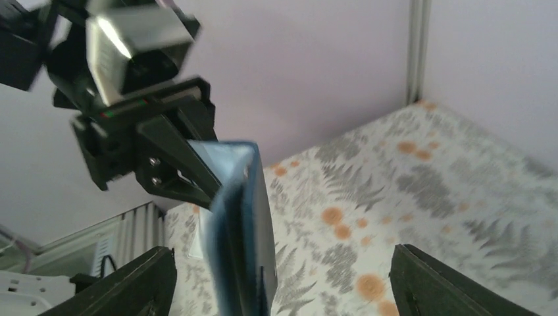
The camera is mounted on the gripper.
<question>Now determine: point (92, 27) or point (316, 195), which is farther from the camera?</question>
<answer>The more distant is point (316, 195).</answer>
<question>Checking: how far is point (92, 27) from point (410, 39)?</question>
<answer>Somewhere around 26.7 inches.</answer>
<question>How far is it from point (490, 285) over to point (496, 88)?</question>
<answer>Approximately 14.3 inches.</answer>
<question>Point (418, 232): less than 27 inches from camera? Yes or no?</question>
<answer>yes</answer>
